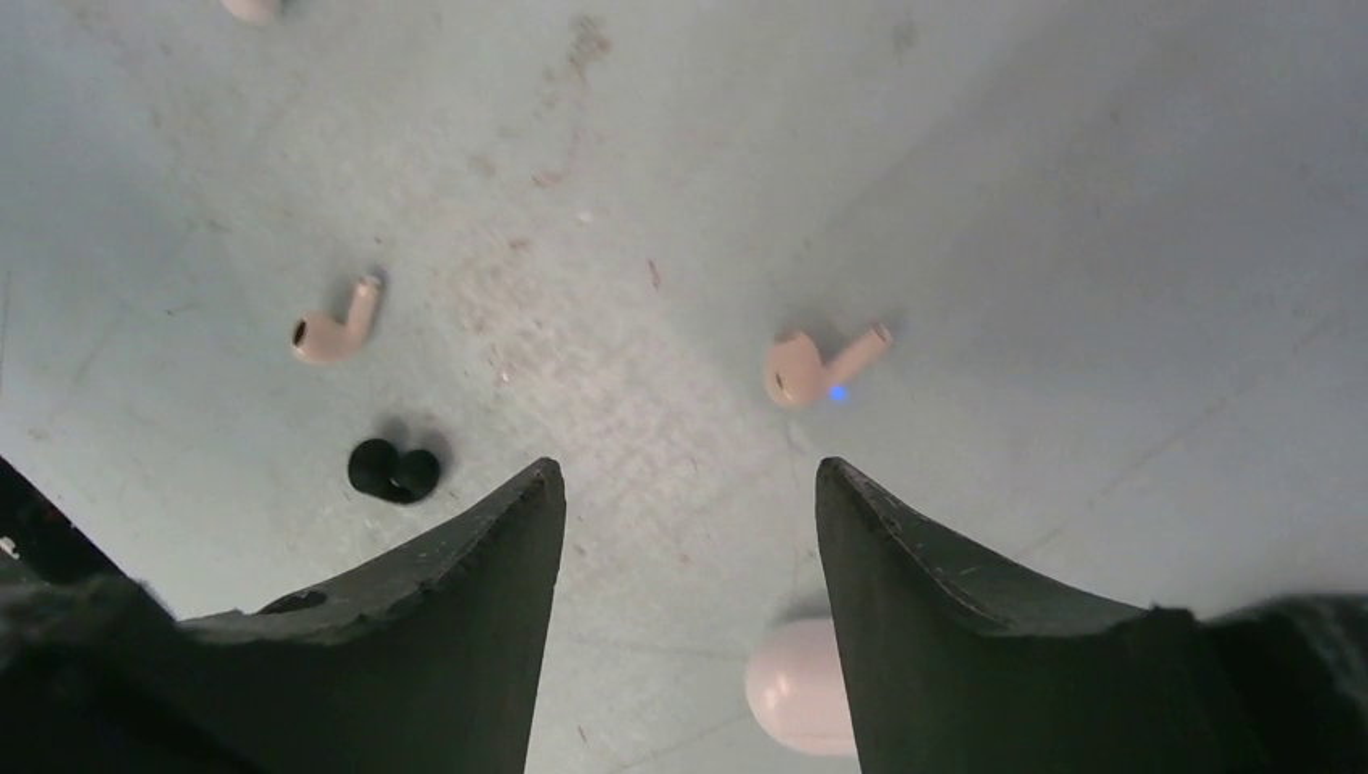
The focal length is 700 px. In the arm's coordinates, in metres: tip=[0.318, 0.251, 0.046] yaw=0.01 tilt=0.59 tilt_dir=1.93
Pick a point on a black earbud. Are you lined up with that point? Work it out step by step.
Black earbud: pixel (396, 476)
Spot straight below the gripper: (721, 407)
Gap right in the picture ≈ -0.097 m
Gap up in the picture ≈ -0.025 m
Picture right, in the arm's axes = (cos(yaw), sin(yaw)) = (cos(0.01), sin(0.01)) = (1.000, 0.010)
Picture up, in the arm's axes = (-sin(yaw), cos(yaw)) = (-0.010, 1.000)
Move = gap right * picture right + gap up * picture up = -0.097 * (1.000, 0.010) + (-0.025) * (-0.010, 1.000) = (-0.097, -0.026) m
Target = tip + move = (0.318, 0.251) + (-0.097, -0.026) = (0.221, 0.225) m
Length of the move = sqrt((-0.097)^2 + (-0.026)^2) = 0.100 m
Lined up (within 0.02 m)? 0.100 >= 0.02, so no
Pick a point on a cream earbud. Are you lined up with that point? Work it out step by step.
Cream earbud: pixel (329, 339)
Spot straight below the gripper: (721, 407)
Gap right in the picture ≈ -0.109 m
Gap up in the picture ≈ 0.017 m
Picture right, in the arm's axes = (cos(yaw), sin(yaw)) = (cos(0.01), sin(0.01)) = (1.000, 0.010)
Picture up, in the arm's axes = (-sin(yaw), cos(yaw)) = (-0.010, 1.000)
Move = gap right * picture right + gap up * picture up = -0.109 * (1.000, 0.010) + 0.017 * (-0.010, 1.000) = (-0.109, 0.016) m
Target = tip + move = (0.318, 0.251) + (-0.109, 0.016) = (0.209, 0.267) m
Length of the move = sqrt((-0.109)^2 + 0.016^2) = 0.110 m
Lined up (within 0.02 m)? 0.110 >= 0.02, so no
